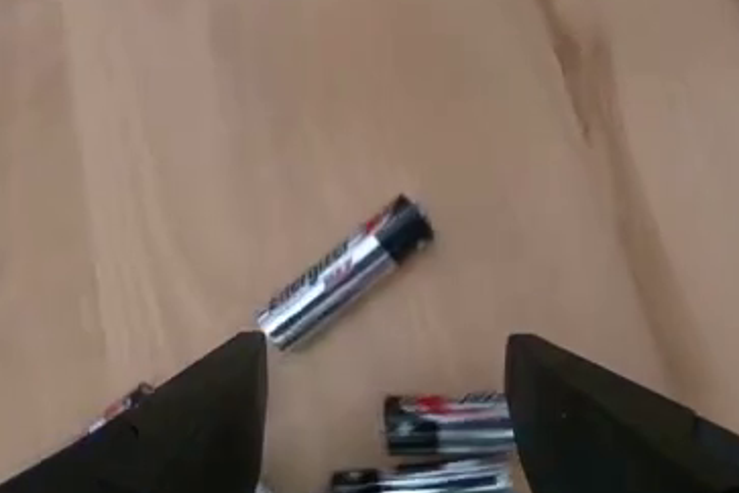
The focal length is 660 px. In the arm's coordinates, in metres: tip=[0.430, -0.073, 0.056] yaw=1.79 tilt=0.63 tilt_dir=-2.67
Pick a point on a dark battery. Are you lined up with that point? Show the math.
Dark battery: pixel (463, 483)
Where the gripper would land if it went straight down: (422, 380)
Gap right in the picture ≈ 0.009 m
Gap up in the picture ≈ -0.025 m
Picture right, in the arm's axes = (cos(yaw), sin(yaw)) = (cos(1.79), sin(1.79)) = (-0.217, 0.976)
Picture up, in the arm's axes = (-sin(yaw), cos(yaw)) = (-0.976, -0.217)
Move = gap right × picture right + gap up × picture up = 0.009 × (-0.217, 0.976) + (-0.025) × (-0.976, -0.217) = (0.022, 0.014) m
New position = tip + move = (0.430, -0.073) + (0.022, 0.014) = (0.452, -0.059) m
Length of the move = √(0.022² + 0.014²) = 0.026 m
Lined up (within 0.02 m)? 0.026 ≥ 0.02, so no
